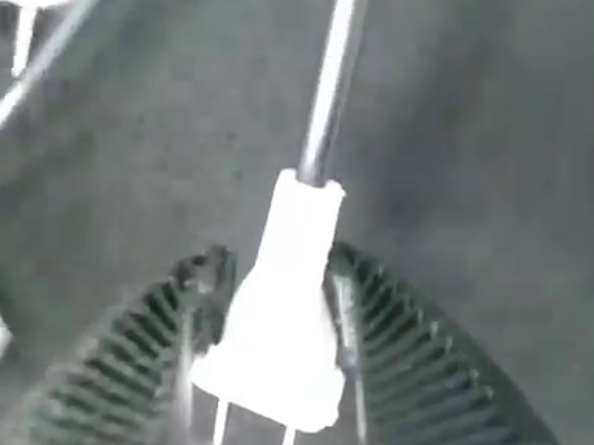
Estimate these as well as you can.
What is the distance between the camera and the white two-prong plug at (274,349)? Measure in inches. 4.6 in
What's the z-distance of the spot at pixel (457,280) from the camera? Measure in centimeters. 16.2 cm
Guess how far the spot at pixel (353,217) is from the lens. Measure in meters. 0.156 m
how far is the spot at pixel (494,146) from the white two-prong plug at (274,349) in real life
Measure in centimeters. 6.5 cm
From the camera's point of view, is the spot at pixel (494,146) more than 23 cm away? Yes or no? no
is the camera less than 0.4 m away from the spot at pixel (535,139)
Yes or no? yes
